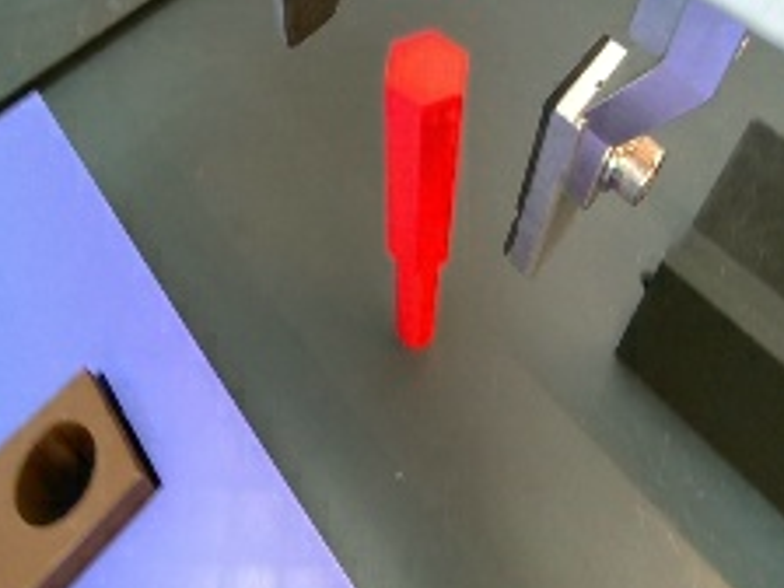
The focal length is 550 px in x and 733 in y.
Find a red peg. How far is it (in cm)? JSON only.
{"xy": [428, 71], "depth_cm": 13.7}
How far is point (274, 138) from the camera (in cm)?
26.6
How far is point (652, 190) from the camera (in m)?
0.244
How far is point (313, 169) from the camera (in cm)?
25.5
